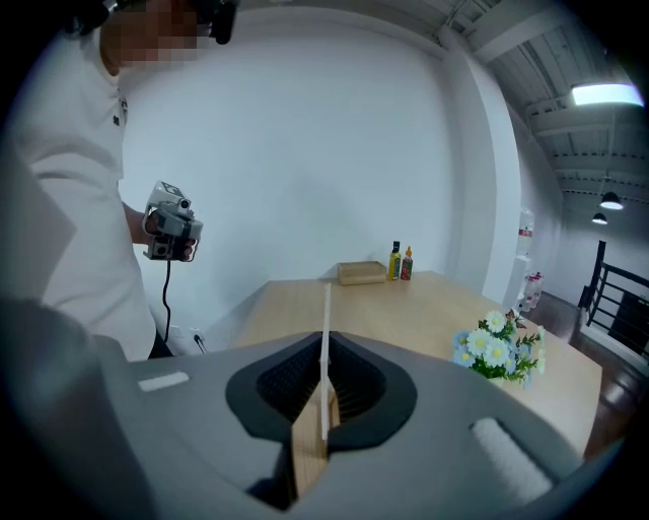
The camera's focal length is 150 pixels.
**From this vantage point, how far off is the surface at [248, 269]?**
Around 75 cm

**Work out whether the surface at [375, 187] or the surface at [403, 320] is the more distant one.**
The surface at [375, 187]

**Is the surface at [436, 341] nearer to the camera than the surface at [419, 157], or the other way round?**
The surface at [436, 341]

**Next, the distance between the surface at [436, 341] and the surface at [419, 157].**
Around 96 cm

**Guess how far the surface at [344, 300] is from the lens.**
Around 59 cm

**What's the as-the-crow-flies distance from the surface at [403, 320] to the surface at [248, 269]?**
Around 73 cm

